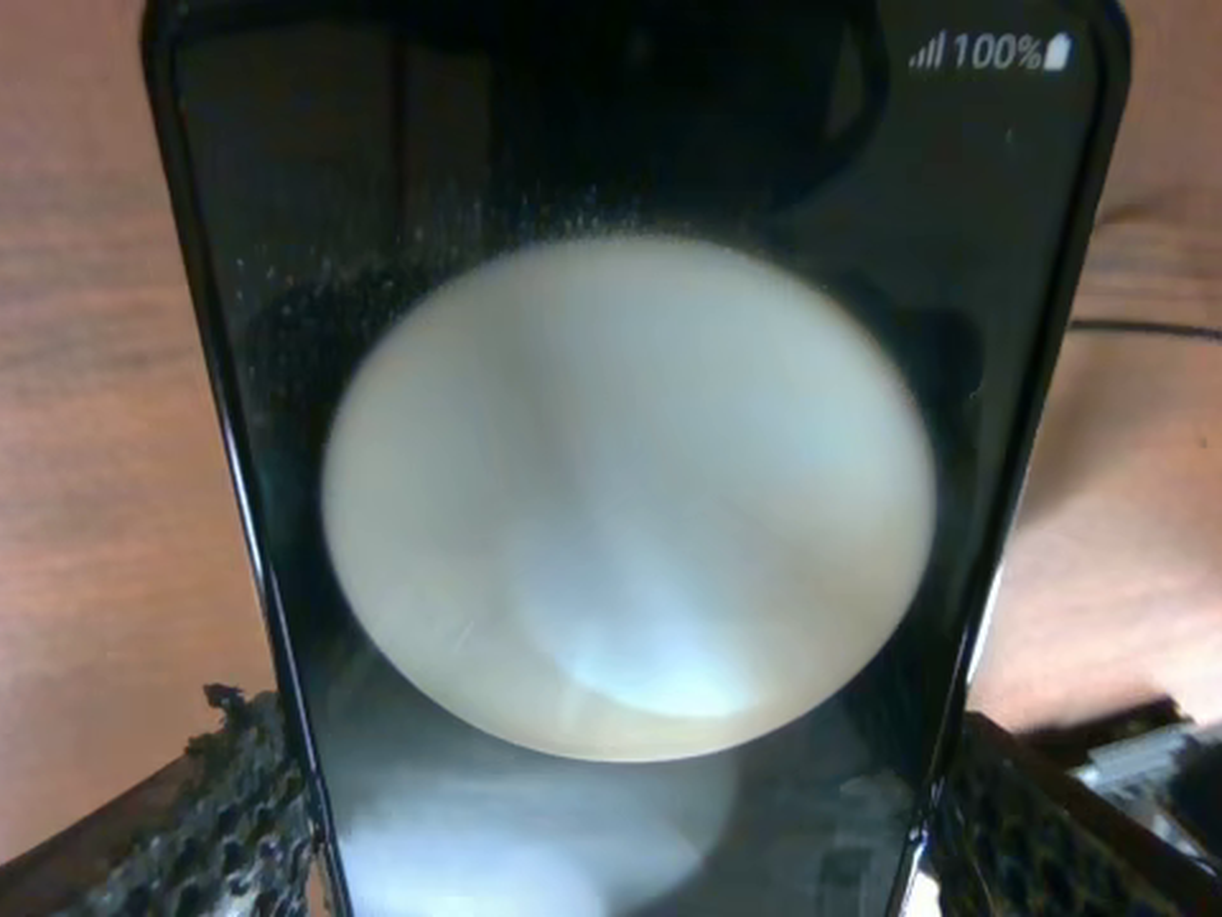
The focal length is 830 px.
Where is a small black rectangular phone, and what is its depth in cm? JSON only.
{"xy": [859, 138], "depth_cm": 6.5}
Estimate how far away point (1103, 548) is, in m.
0.423
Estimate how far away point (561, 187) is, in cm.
6.7
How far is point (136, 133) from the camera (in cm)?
17.5
